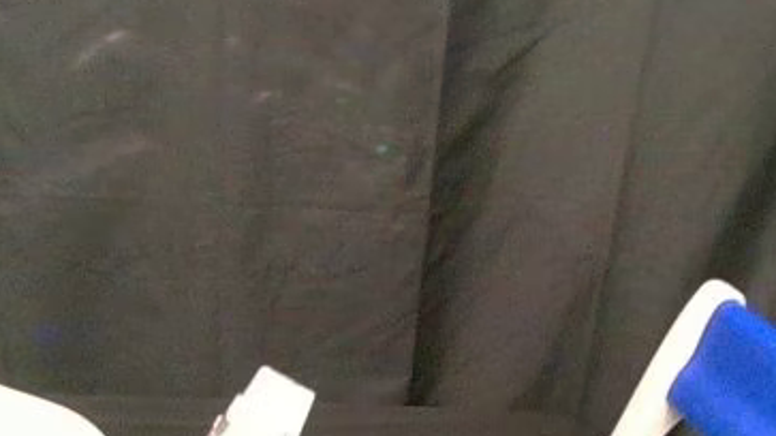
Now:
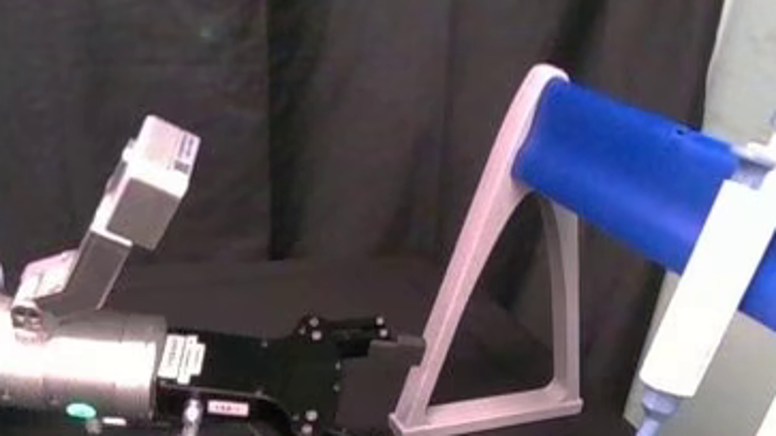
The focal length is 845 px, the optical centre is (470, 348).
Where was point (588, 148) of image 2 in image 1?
[761, 396]
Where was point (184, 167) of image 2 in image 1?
[291, 433]
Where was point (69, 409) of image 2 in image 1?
out of view
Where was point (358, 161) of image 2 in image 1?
[508, 313]
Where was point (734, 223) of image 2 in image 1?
out of view
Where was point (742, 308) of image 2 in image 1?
out of view
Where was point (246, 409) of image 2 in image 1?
out of view
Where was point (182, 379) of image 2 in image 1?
out of view
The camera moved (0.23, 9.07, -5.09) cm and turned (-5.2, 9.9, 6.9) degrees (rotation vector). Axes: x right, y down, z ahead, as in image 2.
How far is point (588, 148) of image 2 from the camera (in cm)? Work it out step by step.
In image 1: (761, 396)
Lens distortion: small
With the camera's turn undone = (761, 396) rotated by (5.2, -9.9, -6.9) degrees = (605, 294)
Parallax in y = 294 - 148 = 146 px
Pixels from centre = 294 - 348 = -54 px
Depth = (focal length × move down - pixels from centre × move ahead) / parallax = (845 × 9.07 - (-54) × (-5.09)) / 146 = (7664.15 - 274.86) / 146 = 7389.29 / 146 = 50.6 cm
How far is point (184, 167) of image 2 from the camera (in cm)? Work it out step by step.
In image 1: (291, 433)
Lens distortion: small
With the camera's turn undone = (291, 433) rotated by (5.2, -9.9, -6.9) degrees = (141, 389)
Parallax in y = 389 - 167 = 222 px
Pixels from centre = 389 - 348 = 41 px
Depth = (focal length × move down - pixels from centre × move ahead) / parallax = (845 × 9.07 - 41 × (-5.09)) / 222 = (7664.15 - (-208.69)) / 222 = 7872.84 / 222 = 35.5 cm
